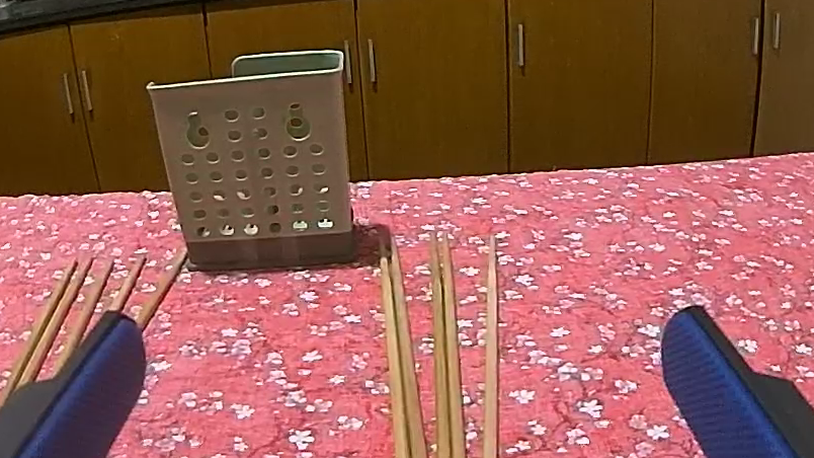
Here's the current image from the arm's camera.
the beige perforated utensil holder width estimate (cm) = 12.9
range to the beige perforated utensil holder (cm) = 41.4
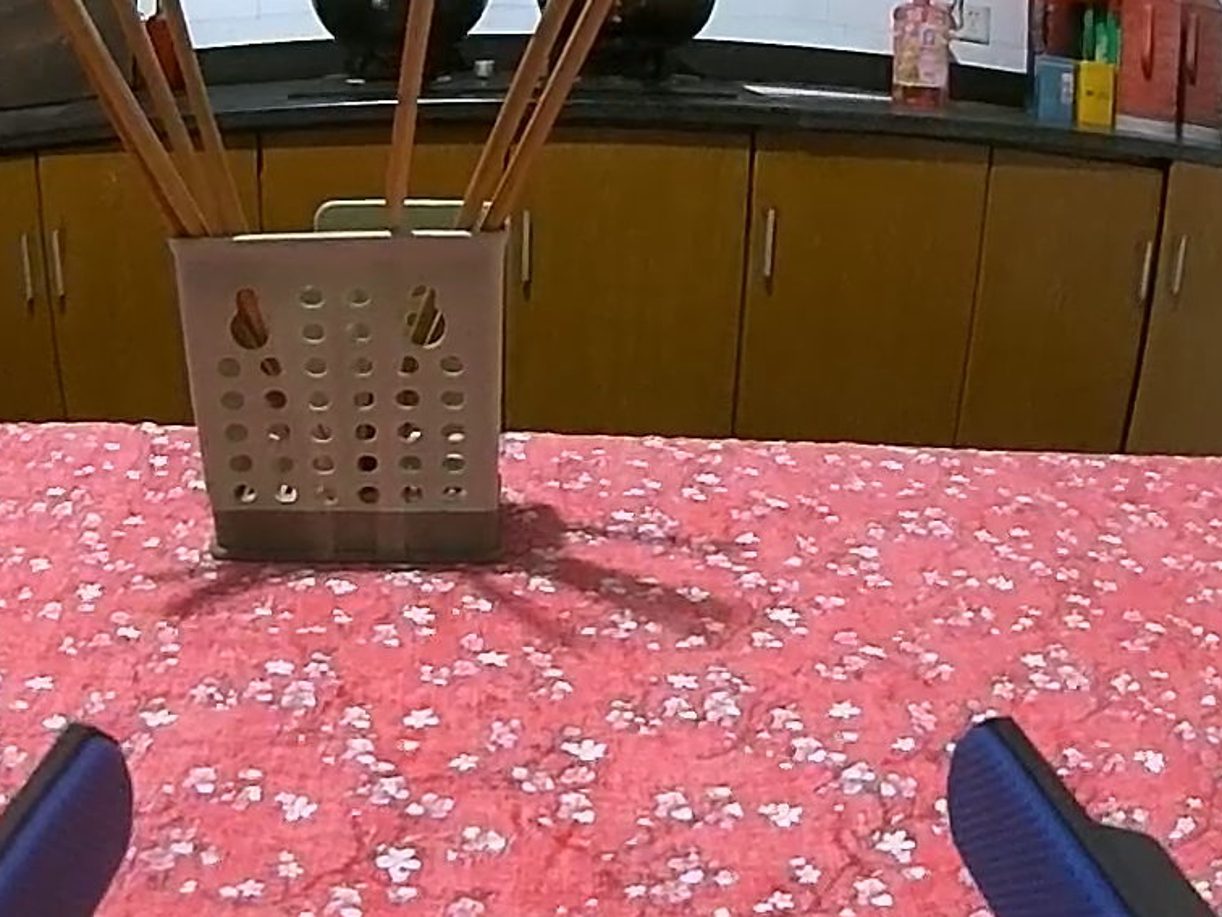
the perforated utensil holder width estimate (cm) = 12.8
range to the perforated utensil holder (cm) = 38.9
